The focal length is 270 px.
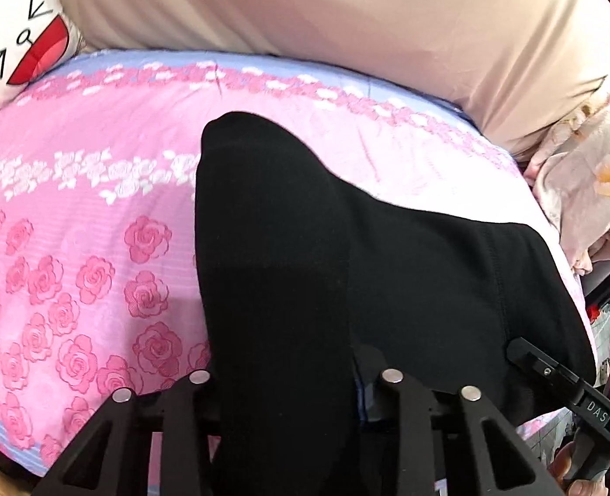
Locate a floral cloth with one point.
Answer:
(594, 182)

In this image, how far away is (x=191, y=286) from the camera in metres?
0.16

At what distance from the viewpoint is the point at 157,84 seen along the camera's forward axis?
306mm

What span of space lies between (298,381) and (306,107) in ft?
1.21

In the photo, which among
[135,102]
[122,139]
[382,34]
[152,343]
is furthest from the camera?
[382,34]

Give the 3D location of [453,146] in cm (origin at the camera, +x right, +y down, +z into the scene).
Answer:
(29.4, -20.1, 44.5)

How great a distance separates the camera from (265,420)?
67mm

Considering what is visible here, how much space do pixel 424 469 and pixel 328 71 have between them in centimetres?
60.0

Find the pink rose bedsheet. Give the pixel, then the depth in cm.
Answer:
[78, 243], 14.6 cm

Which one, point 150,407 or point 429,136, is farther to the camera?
point 429,136

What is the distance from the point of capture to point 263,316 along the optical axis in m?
0.09

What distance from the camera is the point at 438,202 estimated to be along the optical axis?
0.975 feet

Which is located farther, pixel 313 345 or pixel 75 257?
pixel 75 257

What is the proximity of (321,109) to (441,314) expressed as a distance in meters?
0.32

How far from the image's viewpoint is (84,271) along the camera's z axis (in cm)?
13.8

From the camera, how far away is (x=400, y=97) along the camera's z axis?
0.50 m

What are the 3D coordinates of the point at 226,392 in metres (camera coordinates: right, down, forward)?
(-0.025, 0.046, 0.074)

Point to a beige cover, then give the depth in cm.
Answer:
[341,37], 37.9 cm

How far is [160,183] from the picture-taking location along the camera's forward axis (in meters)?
0.20

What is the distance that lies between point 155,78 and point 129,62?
0.464 ft
